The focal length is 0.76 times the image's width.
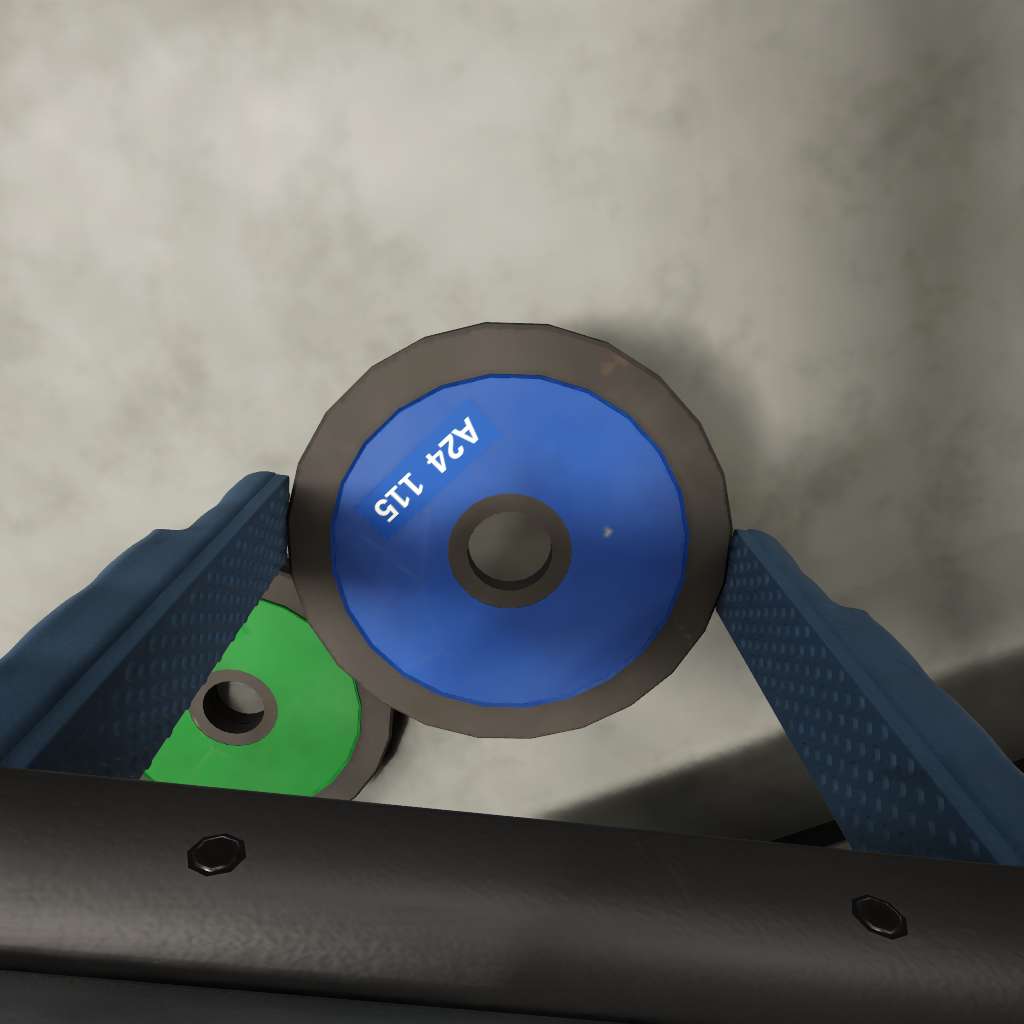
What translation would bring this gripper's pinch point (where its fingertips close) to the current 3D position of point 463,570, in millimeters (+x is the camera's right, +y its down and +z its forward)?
(-12, 7, -4)

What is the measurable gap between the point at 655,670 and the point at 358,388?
0.11 meters

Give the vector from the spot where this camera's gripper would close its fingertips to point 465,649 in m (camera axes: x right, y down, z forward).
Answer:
(-0.012, 0.028, 0.003)

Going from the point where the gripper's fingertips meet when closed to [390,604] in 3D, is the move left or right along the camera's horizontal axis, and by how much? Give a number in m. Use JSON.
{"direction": "left", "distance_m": 0.031}

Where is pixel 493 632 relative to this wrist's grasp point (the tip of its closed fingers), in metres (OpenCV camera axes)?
(-0.004, 0.024, 0.002)

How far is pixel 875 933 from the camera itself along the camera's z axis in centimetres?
6.8

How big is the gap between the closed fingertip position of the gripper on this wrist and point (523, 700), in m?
0.04

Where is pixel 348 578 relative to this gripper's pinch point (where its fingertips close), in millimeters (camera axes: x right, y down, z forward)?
(-42, 9, -4)

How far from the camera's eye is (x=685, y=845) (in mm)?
76

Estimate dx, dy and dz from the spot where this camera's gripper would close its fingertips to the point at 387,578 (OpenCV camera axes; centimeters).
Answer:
(-3.2, 0.9, -0.4)

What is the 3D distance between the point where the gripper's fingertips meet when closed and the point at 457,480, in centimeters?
2.4

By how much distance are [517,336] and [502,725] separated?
10.7cm

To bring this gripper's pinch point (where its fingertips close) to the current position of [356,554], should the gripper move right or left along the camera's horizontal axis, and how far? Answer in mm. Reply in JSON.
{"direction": "left", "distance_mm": 39}

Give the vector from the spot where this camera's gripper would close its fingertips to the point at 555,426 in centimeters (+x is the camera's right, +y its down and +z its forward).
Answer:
(1.1, -2.9, -1.7)

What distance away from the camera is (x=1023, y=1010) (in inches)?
2.48

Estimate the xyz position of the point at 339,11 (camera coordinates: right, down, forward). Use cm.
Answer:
(-4.9, -14.2, 22.4)

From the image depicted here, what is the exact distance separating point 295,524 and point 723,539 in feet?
0.36

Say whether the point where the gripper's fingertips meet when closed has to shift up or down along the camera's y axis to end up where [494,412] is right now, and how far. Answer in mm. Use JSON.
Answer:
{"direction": "up", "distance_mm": 32}

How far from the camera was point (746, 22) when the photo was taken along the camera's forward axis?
0.23 metres

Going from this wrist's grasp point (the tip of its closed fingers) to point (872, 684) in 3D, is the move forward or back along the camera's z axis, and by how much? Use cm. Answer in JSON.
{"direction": "back", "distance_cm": 7.3}
